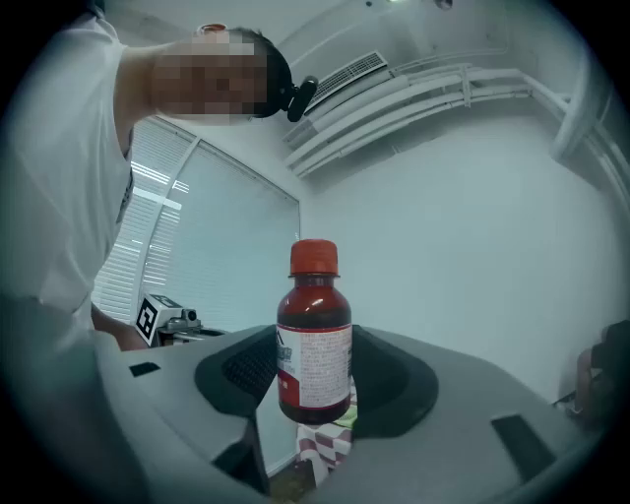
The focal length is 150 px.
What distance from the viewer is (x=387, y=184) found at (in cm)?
122.4

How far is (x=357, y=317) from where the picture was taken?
3.759ft

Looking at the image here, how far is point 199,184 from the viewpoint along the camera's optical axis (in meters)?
0.719

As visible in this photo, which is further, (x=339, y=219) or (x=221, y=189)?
(x=339, y=219)

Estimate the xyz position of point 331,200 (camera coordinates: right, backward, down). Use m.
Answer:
(0.167, -1.593, -0.566)

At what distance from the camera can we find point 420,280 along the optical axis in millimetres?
927

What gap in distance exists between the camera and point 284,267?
1.131 metres

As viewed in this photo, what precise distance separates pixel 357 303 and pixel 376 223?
27.50 inches

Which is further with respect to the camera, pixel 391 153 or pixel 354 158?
pixel 354 158

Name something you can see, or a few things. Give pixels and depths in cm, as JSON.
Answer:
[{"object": "small dark bottle", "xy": [315, 346], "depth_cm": 6.9}]

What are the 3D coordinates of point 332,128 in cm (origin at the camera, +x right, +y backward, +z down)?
(14.2, -109.2, -108.8)

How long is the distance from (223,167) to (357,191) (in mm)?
1198

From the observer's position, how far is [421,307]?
2.882 ft

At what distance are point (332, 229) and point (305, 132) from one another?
3.891 feet

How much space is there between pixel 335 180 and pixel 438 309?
1.590 meters

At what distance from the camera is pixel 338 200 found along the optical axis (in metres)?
1.531

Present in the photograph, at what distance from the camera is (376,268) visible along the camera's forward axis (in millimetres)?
1149

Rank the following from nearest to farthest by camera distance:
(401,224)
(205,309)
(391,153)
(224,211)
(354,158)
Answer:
1. (205,309)
2. (224,211)
3. (401,224)
4. (391,153)
5. (354,158)
